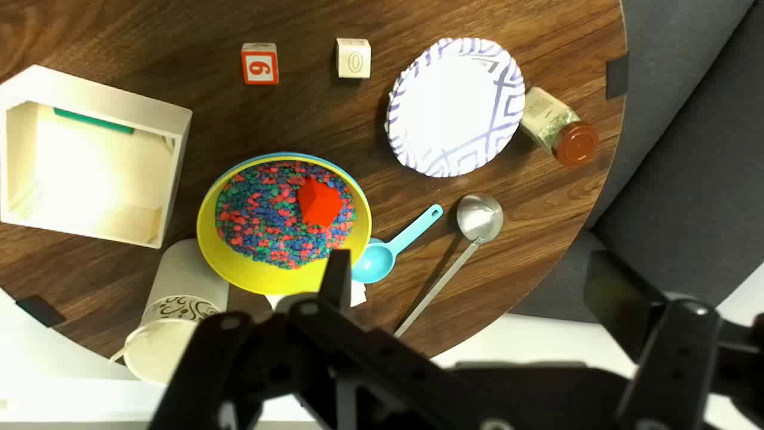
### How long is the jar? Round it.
4 in

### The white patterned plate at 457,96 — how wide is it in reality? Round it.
6 in

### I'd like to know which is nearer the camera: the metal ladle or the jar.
the jar

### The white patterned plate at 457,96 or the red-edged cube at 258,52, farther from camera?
the white patterned plate

